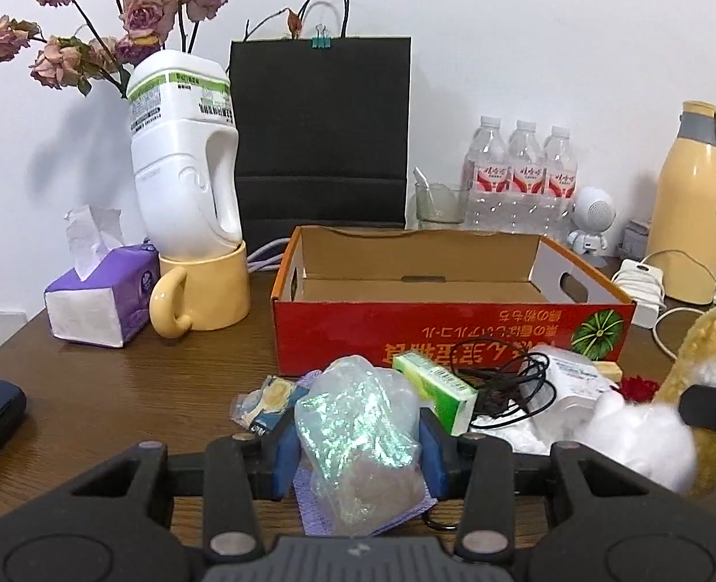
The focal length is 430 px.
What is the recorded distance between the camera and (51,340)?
0.392 meters

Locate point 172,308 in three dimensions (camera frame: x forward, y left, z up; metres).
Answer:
(0.377, 0.173, -0.015)

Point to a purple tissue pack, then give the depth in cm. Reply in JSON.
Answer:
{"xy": [100, 295], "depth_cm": 36.1}

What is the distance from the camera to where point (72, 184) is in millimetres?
678

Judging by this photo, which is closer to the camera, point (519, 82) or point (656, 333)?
point (656, 333)

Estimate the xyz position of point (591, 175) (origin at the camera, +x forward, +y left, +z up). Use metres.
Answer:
(0.680, -0.421, 0.214)

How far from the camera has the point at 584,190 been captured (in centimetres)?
65.4

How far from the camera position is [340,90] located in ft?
1.766

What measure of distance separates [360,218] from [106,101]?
20.09 inches

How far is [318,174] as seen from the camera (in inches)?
22.81

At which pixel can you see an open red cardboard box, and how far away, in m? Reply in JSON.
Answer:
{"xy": [443, 330], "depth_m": 0.338}

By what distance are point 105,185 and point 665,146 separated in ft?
3.489

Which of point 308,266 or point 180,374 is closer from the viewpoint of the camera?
point 180,374

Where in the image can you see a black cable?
(508, 387)

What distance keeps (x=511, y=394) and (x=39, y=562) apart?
0.303 m

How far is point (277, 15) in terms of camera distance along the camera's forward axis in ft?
1.760

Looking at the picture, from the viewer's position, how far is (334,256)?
1.786 feet

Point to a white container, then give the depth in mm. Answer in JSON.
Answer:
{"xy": [577, 381], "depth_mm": 269}

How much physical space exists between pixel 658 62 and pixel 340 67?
60.6 cm

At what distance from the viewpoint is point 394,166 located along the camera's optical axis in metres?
0.570

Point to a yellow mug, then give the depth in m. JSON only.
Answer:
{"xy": [205, 295], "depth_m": 0.411}

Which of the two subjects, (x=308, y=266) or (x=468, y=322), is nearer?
(x=468, y=322)

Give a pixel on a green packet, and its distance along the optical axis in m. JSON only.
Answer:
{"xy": [435, 385], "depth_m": 0.268}
